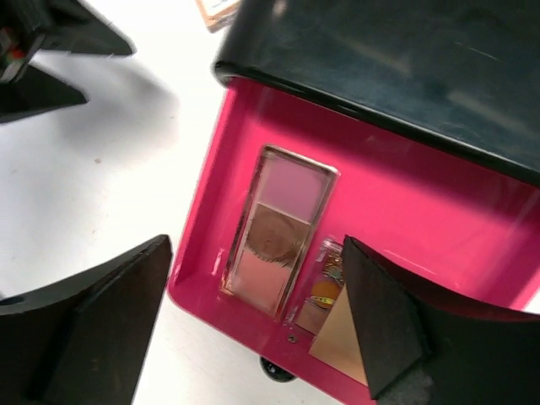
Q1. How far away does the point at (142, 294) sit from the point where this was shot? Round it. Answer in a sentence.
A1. The z-distance from the camera to the point at (142, 294) is 12 cm.

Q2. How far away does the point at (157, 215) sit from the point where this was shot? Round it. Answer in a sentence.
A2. The z-distance from the camera to the point at (157, 215) is 36 cm.

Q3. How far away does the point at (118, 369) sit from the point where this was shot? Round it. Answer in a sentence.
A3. The z-distance from the camera to the point at (118, 369) is 10 cm.

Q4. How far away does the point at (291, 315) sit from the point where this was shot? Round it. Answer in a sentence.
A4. The z-distance from the camera to the point at (291, 315) is 21 cm.

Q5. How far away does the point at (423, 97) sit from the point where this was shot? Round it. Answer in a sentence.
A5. The z-distance from the camera to the point at (423, 97) is 13 cm.

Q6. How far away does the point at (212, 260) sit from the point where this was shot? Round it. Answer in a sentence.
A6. The z-distance from the camera to the point at (212, 260) is 23 cm.

